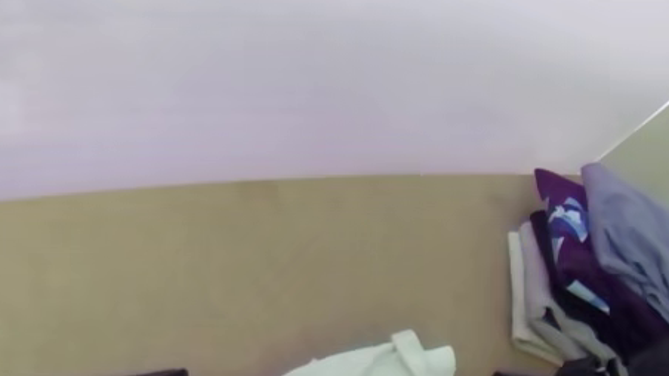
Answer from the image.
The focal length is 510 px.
> Hey, which is nearer the camera, pixel (447, 34) or pixel (651, 52)?
(1) pixel (447, 34) (2) pixel (651, 52)
(1)
> What distance is pixel (484, 293) from the camera at?
(1) 15.8cm (2) 97.5cm (3) 53.1cm (4) 29.0cm
(3)
> Let me know the depth of pixel (89, 54).
(1) 73.6cm (2) 24.5cm (3) 42.4cm (4) 127.7cm
(3)
> Quick sanity check: pixel (570, 39) more than 27cm out from the camera?
(1) No (2) Yes
(2)
> Give the 3D distance separating pixel (538, 132) and pixel (493, 354).
(1) 50.5cm (2) 26.9cm (3) 14.4cm
(1)
> Say which is nearer to the lens: pixel (538, 132) or pixel (493, 354).
(1) pixel (493, 354) (2) pixel (538, 132)
(1)
> What's the 3D distance pixel (447, 34) to pixel (89, 54)?
(1) 55.7cm (2) 39.2cm (3) 27.6cm
(2)
> If I drew a straight line from pixel (484, 293) to pixel (651, 52), how long would it be?
(1) 56.5cm (2) 442.7cm (3) 112.2cm (4) 222.9cm
(1)
